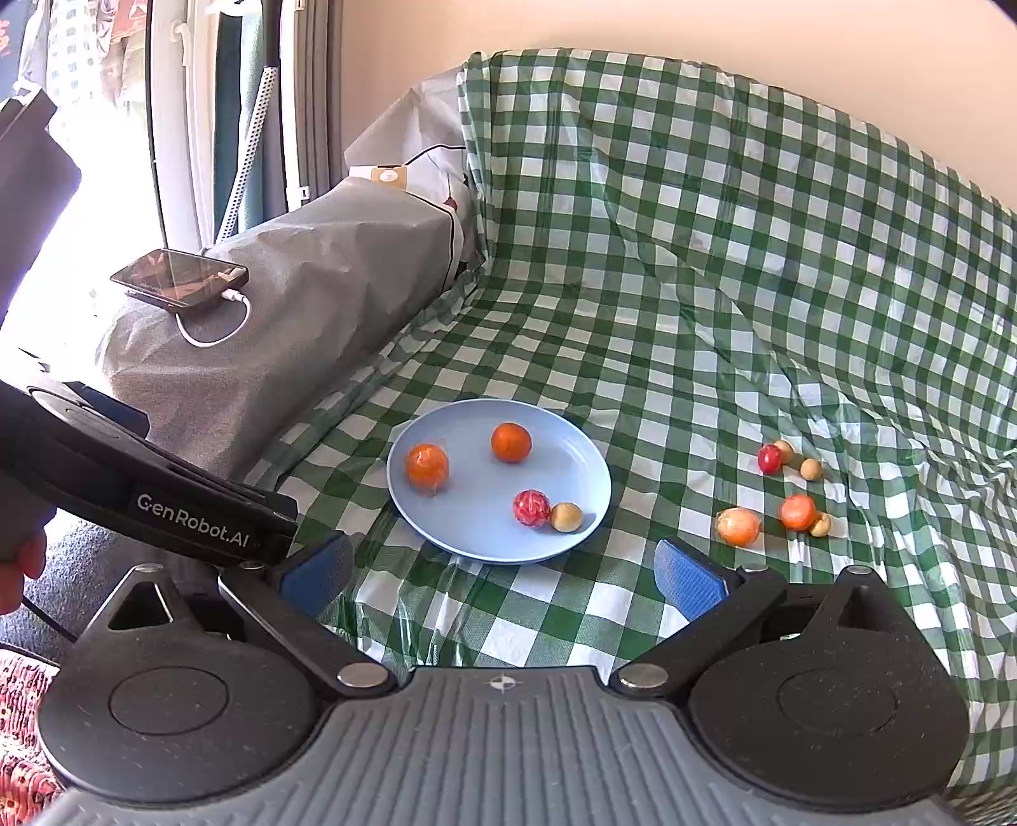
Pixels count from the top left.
Horizontally in the image, the checked cloth seen at <698, 286> is, relative to the red fruit seen at <531, 507>, to the right.
To get to the spot where the red fruit seen at <531, 507> is, the blue plate seen at <590, 471> should go, by the camera's axes, 2.3 inches left, 0.9 inches down and 2.2 inches back.
Toward the red fruit seen at <531, 507>, the checked cloth seen at <698, 286> must move in the image in this vertical direction: down.
Pushing the checked cloth seen at <698, 286> to the red fruit seen at <531, 507> moves it, in depth from the camera, closer
